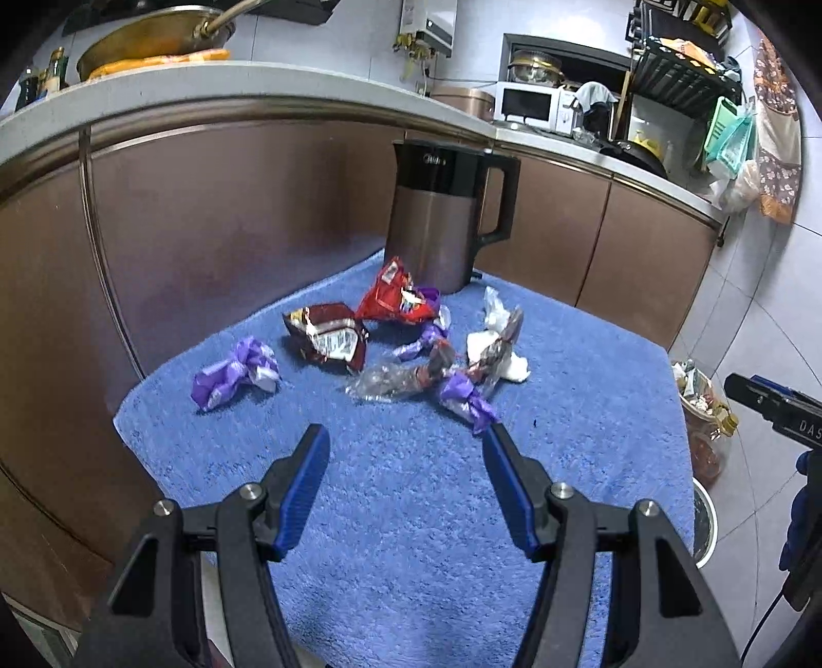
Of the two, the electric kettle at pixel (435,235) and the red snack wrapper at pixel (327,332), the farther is the electric kettle.
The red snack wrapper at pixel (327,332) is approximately 0.094 metres in width.
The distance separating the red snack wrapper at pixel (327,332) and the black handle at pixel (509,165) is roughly 0.369 metres.
